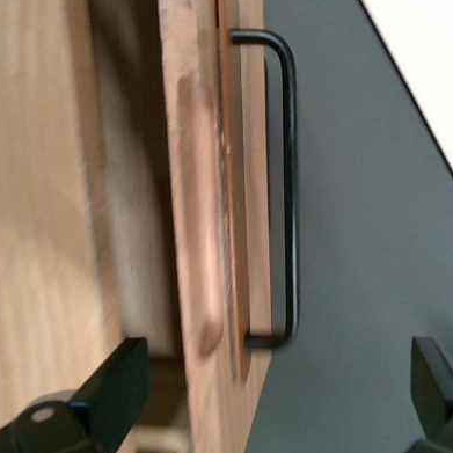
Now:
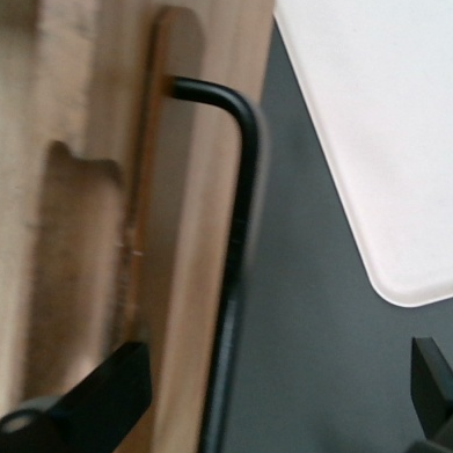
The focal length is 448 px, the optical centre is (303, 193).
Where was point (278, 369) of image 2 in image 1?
[393, 278]
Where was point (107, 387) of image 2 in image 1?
on the gripper
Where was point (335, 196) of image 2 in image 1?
[423, 124]
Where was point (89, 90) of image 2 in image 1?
moved
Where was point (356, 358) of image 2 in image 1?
out of view
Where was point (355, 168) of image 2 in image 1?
[437, 97]
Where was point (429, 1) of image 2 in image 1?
out of view
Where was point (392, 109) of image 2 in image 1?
out of view
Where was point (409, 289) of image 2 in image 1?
out of view
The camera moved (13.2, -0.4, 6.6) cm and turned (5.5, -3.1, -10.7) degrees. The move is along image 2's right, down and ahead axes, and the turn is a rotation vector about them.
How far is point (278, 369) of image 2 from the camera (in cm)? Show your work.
Match in image 1: (393, 278)
Lens distortion: small
With the camera's turn undone = (393, 278) rotated by (-5.5, 3.1, 10.7) degrees = (399, 343)
Shift in x = 399 - 278 = 121 px
Pixels from centre = 399 - 303 = 96 px
Depth = (focal length · move right - pixels from centre · move ahead) / shift = (448 · 13.2 - 96 · 6.6) / 121 = (5913.6 - 633.6) / 121 = 5280 / 121 = 43.6 cm
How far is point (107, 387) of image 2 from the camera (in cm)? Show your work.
Match in image 1: it moves with the camera, so can't triangulate
Depth by eye ≈ 11.5 cm
